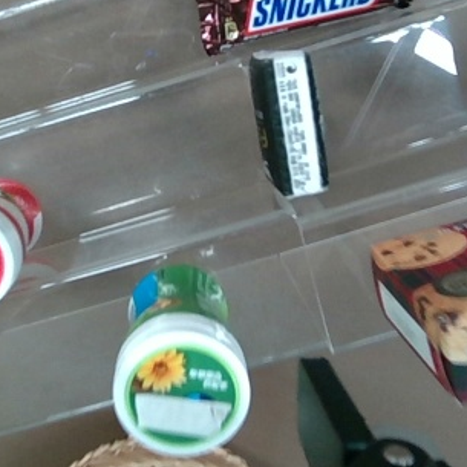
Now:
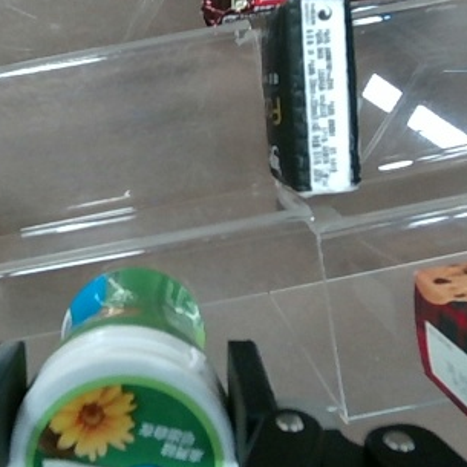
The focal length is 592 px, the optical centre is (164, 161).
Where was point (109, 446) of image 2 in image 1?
[172, 383]
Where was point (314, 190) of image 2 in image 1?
[295, 194]
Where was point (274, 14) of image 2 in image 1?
[255, 66]
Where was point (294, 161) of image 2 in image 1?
[279, 174]
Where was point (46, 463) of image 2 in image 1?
[137, 396]
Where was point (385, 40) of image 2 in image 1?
[354, 46]
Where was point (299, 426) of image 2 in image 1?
on the gripper
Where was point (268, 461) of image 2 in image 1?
on the gripper
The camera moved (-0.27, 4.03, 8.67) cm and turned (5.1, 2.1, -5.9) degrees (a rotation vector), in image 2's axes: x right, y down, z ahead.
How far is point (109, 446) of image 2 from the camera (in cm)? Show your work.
Same point in image 1: (172, 383)
Lens distortion: small
With the camera's turn undone = (172, 383) rotated by (-5.1, -2.1, 5.9) degrees = (124, 444)
Shift in x = 124 − 109 = 15 px
Pixels from centre = 124 − 164 = -40 px
Depth = (focal length × move right − pixels from centre × move ahead) ÷ shift = (592 × (-0.27) − (-40) × 8.67) ÷ 15 = (-159.84 − (-346.8)) ÷ 15 = 186.96 ÷ 15 = 12.5 cm
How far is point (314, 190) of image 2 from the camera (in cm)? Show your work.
Same point in image 1: (295, 194)
Lens distortion: small
With the camera's turn undone = (295, 194) rotated by (-5.1, -2.1, 5.9) degrees = (267, 259)
Shift in y = 259 − 190 = 69 px
Pixels from centre = 259 − 161 = 98 px
Depth = (focal length × move down − pixels from centre × move ahead) ÷ shift = (592 × 4.03 − 98 × 8.67) ÷ 69 = (2385.76 − 849.66) ÷ 69 = 1536.1 ÷ 69 = 22.3 cm
